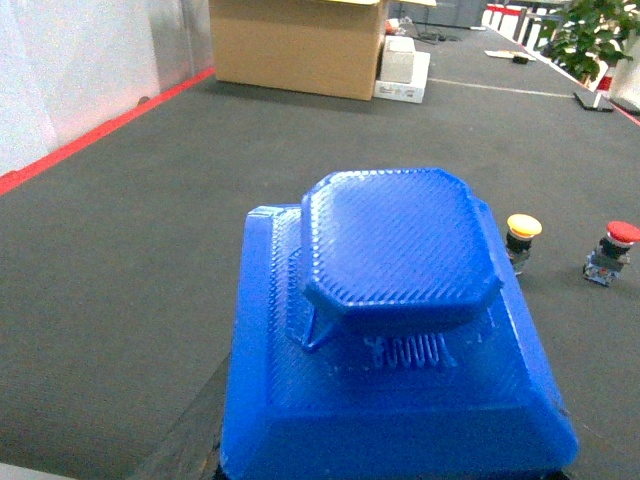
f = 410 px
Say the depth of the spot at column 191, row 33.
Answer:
About 118.1 cm from the camera.
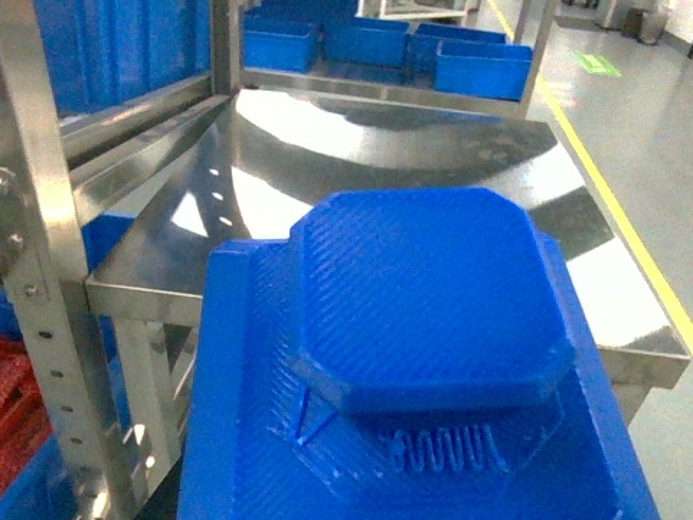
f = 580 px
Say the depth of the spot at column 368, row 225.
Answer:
About 7.1 cm from the camera.
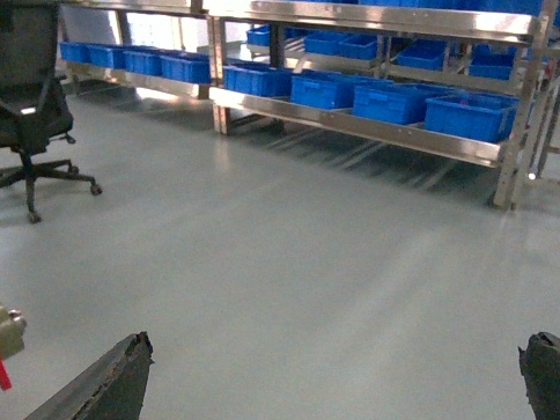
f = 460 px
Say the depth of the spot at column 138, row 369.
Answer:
About 9.1 cm from the camera.
